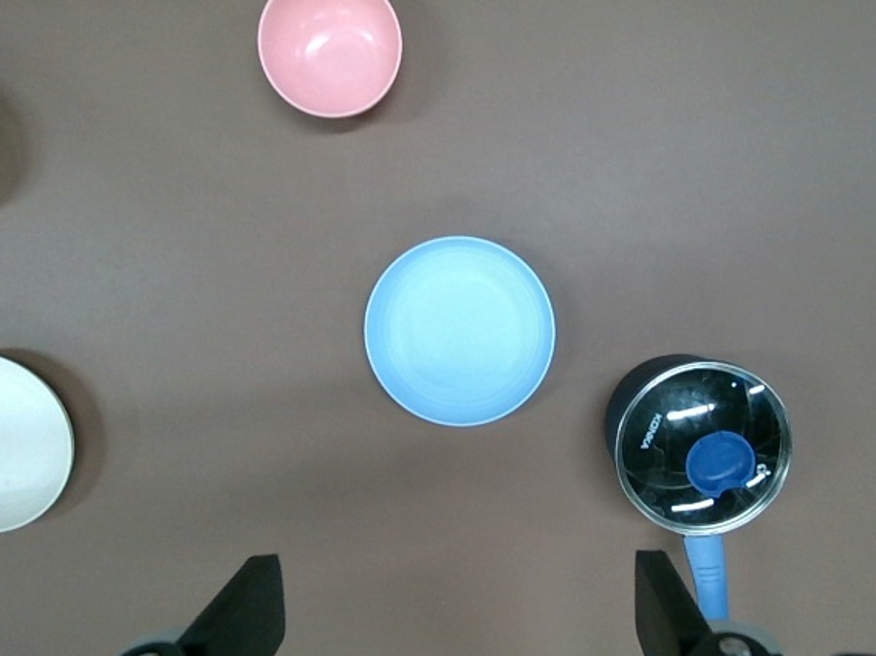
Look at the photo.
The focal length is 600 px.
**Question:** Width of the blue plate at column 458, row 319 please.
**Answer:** Around 19.8 centimetres across.

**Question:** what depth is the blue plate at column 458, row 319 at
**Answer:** It's roughly 64.5 centimetres from the lens.

